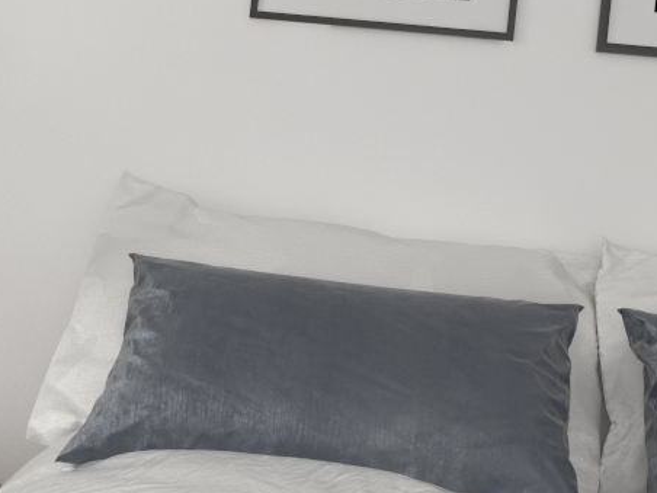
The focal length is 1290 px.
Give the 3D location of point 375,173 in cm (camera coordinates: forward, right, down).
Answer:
(268, 10, -15)

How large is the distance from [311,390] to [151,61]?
97 cm

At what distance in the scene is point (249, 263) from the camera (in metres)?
2.38

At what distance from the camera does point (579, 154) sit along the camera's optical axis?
2648 mm

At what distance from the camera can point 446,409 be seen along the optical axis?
202 cm

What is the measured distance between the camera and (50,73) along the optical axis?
8.90 ft

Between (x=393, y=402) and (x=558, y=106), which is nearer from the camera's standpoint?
(x=393, y=402)

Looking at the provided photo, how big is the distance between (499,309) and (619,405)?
1.00 feet

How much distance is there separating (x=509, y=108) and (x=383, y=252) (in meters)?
0.46

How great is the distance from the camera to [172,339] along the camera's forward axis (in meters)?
2.11

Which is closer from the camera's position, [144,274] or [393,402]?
[393,402]

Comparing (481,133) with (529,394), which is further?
(481,133)

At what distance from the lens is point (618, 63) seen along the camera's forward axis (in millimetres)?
2637

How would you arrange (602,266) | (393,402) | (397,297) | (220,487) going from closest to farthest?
(220,487) → (393,402) → (397,297) → (602,266)

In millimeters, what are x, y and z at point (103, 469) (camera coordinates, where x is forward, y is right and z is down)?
(1992, -347, 343)

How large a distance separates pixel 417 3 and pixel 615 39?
15.9 inches

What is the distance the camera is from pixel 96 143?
2711 mm

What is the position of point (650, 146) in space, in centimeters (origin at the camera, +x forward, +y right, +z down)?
(264, 65, -20)

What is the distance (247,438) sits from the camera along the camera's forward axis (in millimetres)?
2013

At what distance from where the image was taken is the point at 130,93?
270 centimetres

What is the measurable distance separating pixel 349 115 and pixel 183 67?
364 millimetres

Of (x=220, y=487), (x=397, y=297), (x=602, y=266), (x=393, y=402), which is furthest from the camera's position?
(x=602, y=266)

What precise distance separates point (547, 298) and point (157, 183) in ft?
2.76
